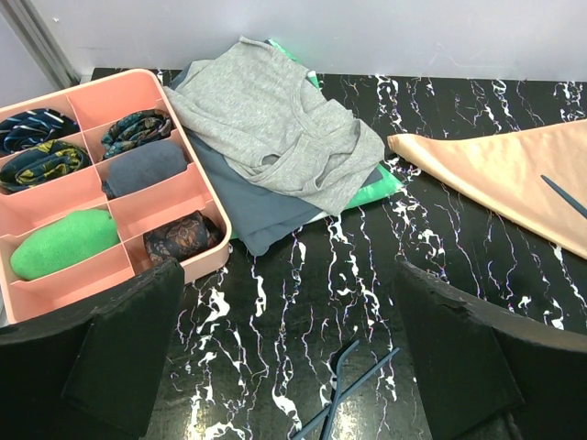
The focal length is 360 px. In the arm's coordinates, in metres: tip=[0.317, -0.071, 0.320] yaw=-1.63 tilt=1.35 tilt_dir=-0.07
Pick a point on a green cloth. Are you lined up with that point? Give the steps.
Green cloth: at (83, 234)
Where the gripper would land if lowered straight down: (275, 359)
Error right in the image: about -0.217 m
Error up in the image: about 0.114 m
Image right, in the arm's axes = (cos(yaw), sin(yaw)) = (cos(-1.63), sin(-1.63)) = (-0.059, -0.998)
Image up, in the arm's axes = (-sin(yaw), cos(yaw)) = (0.998, -0.059)
Move = error right * image right + error up * image up = -0.217 * (-0.059, -0.998) + 0.114 * (0.998, -0.059) = (0.127, 0.210) m
Target = tip + move = (0.317, -0.071) + (0.127, 0.210) = (0.444, 0.139) m
Distance to move = sqrt(0.127^2 + 0.210^2) = 0.245 m
Lined up (within 0.02 m)? 0.245 >= 0.02, so no
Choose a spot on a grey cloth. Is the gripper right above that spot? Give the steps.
Grey cloth: at (294, 142)
Where the gripper would land if lowered straight down: (275, 359)
Error right in the image: about 0.016 m
Error up in the image: about 0.276 m
Image right, in the arm's axes = (cos(yaw), sin(yaw)) = (cos(-1.63), sin(-1.63)) = (-0.059, -0.998)
Image up, in the arm's axes = (-sin(yaw), cos(yaw)) = (0.998, -0.059)
Move = error right * image right + error up * image up = 0.016 * (-0.059, -0.998) + 0.276 * (0.998, -0.059) = (0.275, -0.032) m
Target = tip + move = (0.317, -0.071) + (0.275, -0.032) = (0.592, -0.103) m
Distance to move = sqrt(0.275^2 + (-0.032)^2) = 0.277 m
Lined up (within 0.02 m)? 0.277 >= 0.02, so no
